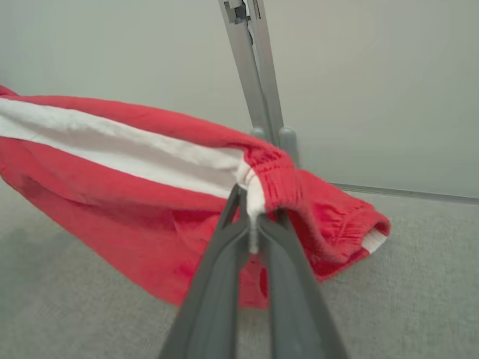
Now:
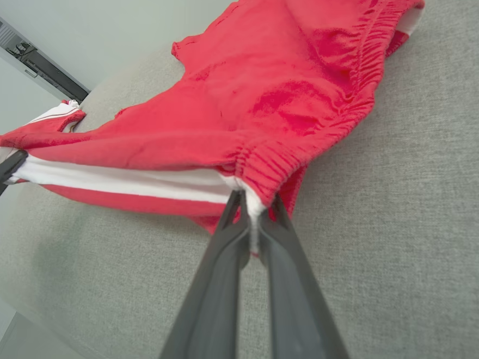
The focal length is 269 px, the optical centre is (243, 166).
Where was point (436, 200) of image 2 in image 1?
out of view
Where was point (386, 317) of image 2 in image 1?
out of view
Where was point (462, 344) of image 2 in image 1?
out of view
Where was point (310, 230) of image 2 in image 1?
out of view
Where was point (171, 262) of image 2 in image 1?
out of view
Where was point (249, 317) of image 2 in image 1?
out of view
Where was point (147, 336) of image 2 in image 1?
out of view
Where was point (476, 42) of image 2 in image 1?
out of view
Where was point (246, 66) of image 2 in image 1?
out of view
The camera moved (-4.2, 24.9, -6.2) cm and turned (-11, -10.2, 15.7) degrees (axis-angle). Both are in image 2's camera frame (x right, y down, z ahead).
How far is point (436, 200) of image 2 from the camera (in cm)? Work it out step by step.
In image 1: out of view, so can't triangulate
Depth by eye ≈ 12.8 cm
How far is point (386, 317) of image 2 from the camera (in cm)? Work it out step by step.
In image 1: out of view, so can't triangulate
Depth by eye ≈ 11.9 cm
